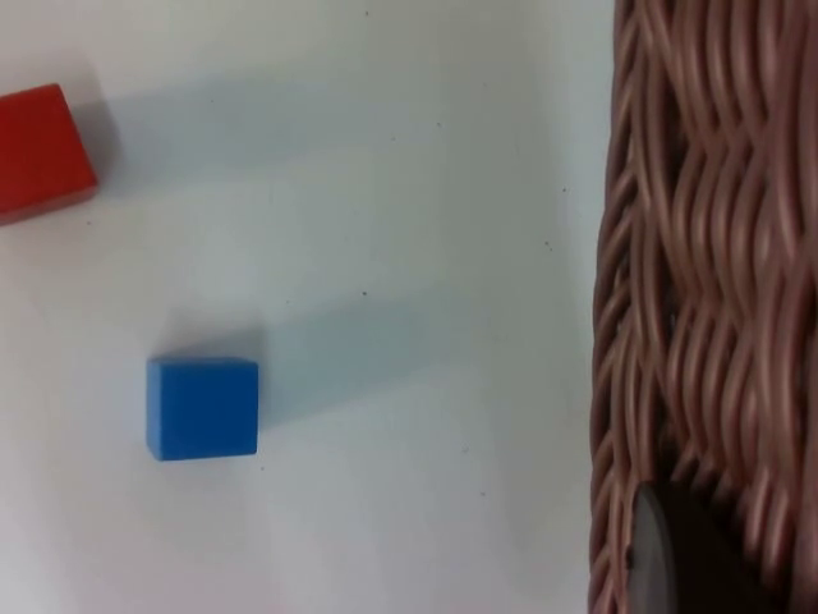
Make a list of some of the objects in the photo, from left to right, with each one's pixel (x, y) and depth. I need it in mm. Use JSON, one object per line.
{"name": "red cube", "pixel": [45, 165], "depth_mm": 215}
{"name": "blue cube", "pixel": [197, 407], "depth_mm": 232}

